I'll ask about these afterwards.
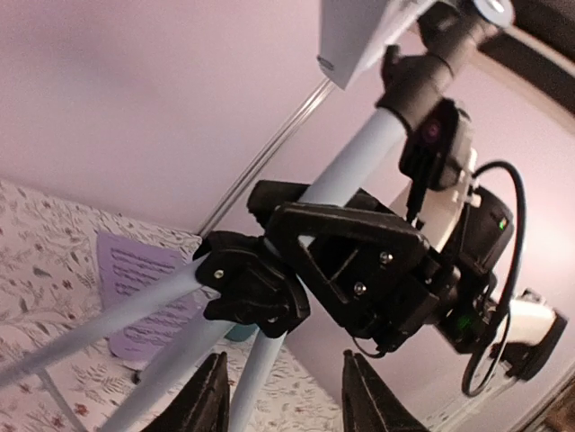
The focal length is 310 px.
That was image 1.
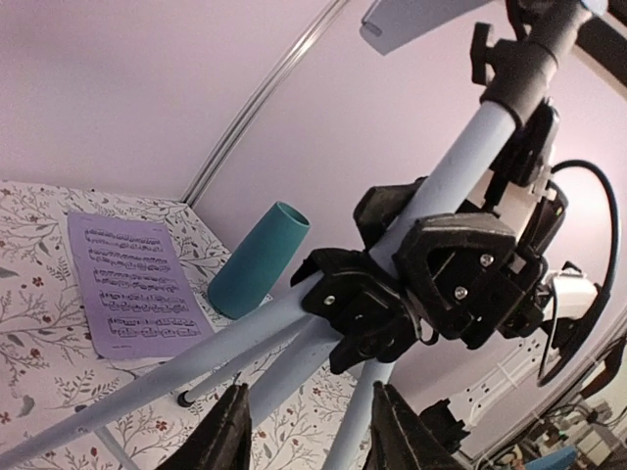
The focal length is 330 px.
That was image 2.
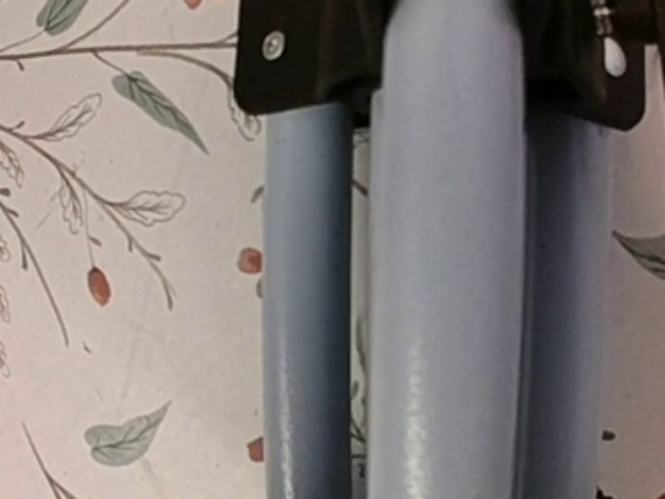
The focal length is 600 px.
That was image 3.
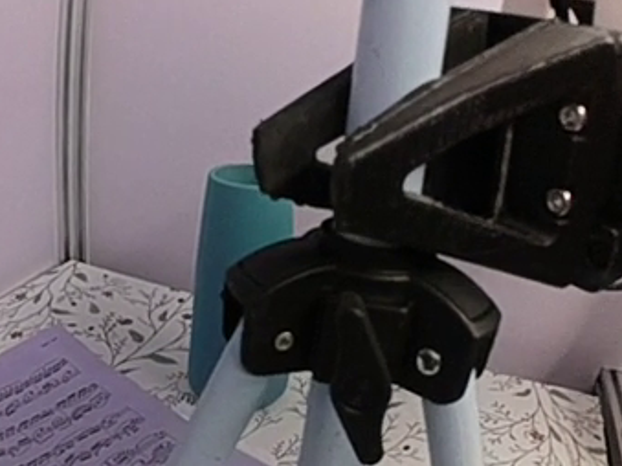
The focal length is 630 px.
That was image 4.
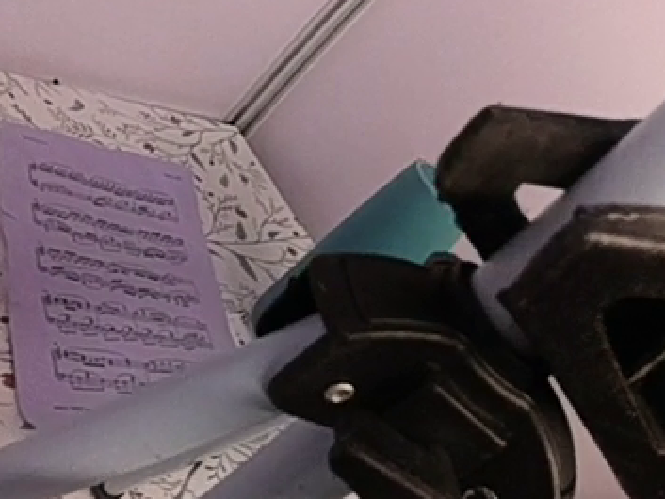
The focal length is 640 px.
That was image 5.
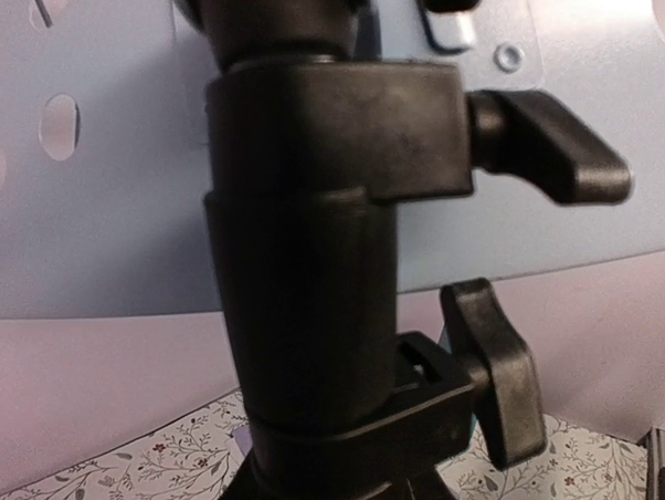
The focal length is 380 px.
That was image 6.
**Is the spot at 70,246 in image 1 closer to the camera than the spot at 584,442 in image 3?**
no

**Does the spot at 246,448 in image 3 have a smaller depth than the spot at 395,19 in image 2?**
yes

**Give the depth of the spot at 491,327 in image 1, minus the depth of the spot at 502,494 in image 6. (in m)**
-0.213 m

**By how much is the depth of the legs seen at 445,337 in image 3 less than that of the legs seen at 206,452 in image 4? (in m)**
0.089 m

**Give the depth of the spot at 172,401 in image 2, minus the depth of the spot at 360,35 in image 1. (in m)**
0.182 m

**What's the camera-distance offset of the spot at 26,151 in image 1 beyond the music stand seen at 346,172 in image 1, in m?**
around 0.275 m

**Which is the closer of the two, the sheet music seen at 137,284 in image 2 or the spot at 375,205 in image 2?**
the spot at 375,205 in image 2

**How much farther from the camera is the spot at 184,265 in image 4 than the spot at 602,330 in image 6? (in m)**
0.282 m

